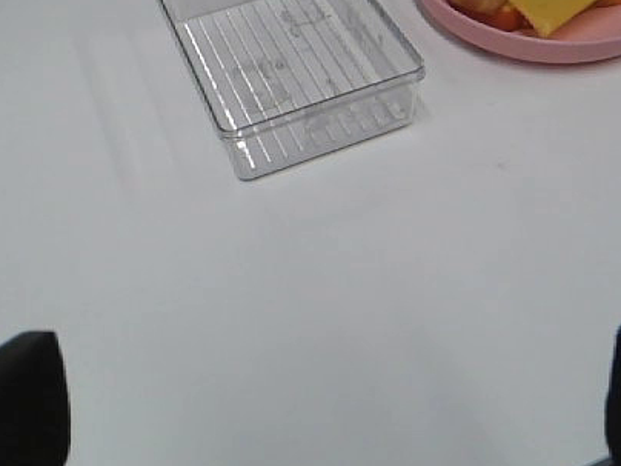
The surface at (x=60, y=385) and the surface at (x=592, y=320): how much farther off is the second one (m)? Format: JSON
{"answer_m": 0.277}

Can you tell how far the surface at (x=248, y=108) is from the camera (m)? Format: JSON
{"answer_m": 0.512}

Between the surface at (x=143, y=439) and the surface at (x=560, y=56), which is nearer the lens? Format: JSON
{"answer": "surface at (x=143, y=439)"}

Checking: how far is the surface at (x=389, y=432) from my camera right now (m)? Format: JSON
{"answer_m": 0.371}

Tell me if the surface at (x=394, y=412) is nearer to the camera than 0.26 m. Format: JSON
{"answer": false}

